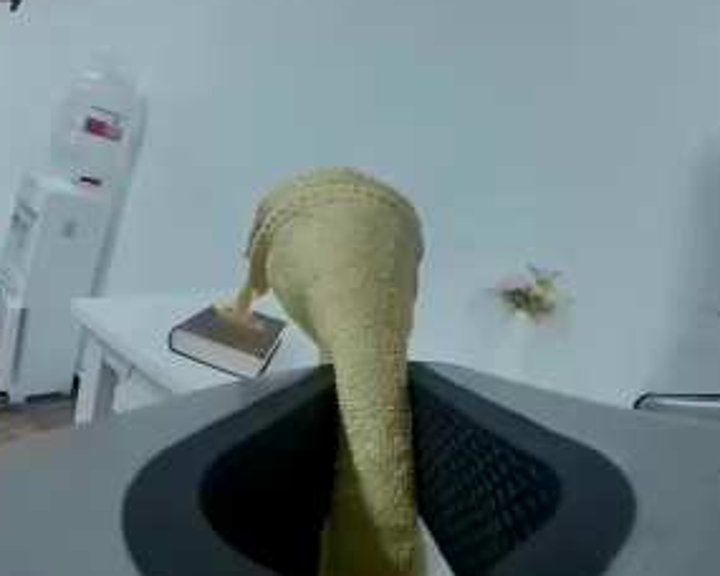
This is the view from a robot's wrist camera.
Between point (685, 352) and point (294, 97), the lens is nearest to point (685, 352).
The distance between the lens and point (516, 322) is 38.9 inches.
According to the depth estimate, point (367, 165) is 42.8 inches from the camera.
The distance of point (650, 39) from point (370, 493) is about 52.7 inches.
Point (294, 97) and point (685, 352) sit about 55.4 inches from each other.
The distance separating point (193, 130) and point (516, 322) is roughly 50.8 inches.
